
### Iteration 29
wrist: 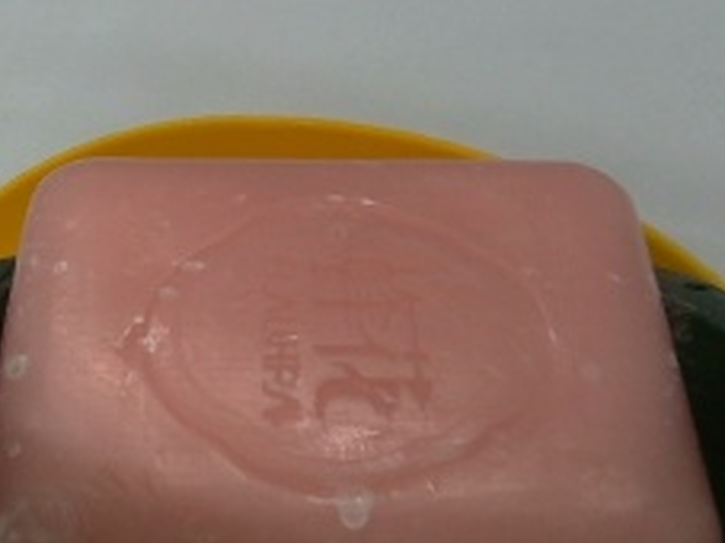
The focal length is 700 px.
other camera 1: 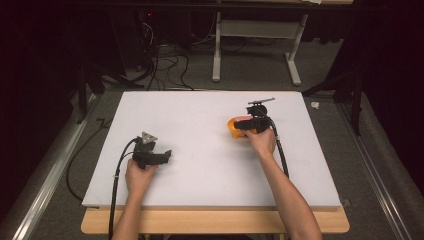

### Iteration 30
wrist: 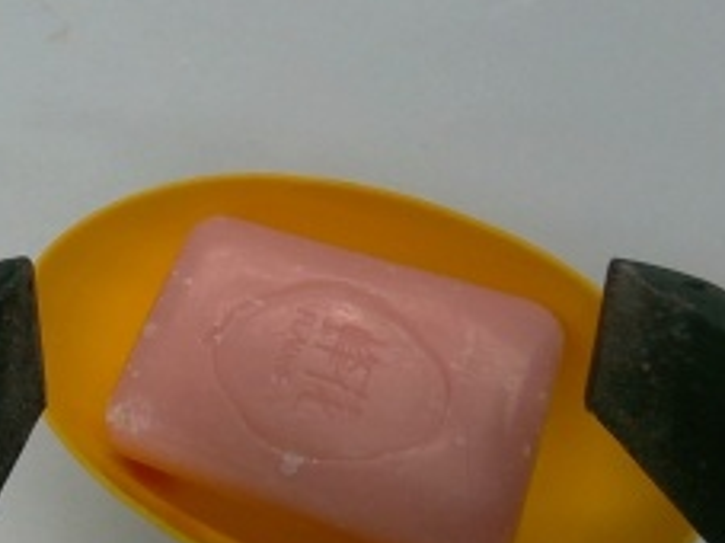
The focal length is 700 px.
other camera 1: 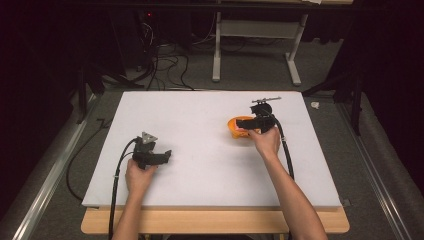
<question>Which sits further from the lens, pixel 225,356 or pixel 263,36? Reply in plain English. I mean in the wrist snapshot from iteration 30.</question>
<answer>Farther: pixel 263,36</answer>
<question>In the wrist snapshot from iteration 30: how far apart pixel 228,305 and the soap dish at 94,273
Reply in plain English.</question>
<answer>It comes to 3.4 cm.</answer>
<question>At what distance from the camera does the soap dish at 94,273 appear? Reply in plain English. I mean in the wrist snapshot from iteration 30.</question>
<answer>It's roughly 14.1 cm from the lens.</answer>
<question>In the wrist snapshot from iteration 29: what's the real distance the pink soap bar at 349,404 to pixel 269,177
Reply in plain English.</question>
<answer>The distance is about 3.0 cm.</answer>
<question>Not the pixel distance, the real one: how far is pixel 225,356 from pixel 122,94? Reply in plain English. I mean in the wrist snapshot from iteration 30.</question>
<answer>~13.6 cm</answer>
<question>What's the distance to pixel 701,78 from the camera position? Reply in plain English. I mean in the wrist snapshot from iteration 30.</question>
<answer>Pixel 701,78 sits about 22.2 cm away.</answer>
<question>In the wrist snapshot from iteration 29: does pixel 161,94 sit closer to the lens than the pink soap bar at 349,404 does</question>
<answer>no</answer>
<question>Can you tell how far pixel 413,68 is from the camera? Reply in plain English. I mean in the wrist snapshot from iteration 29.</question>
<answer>It's 18.0 cm away.</answer>
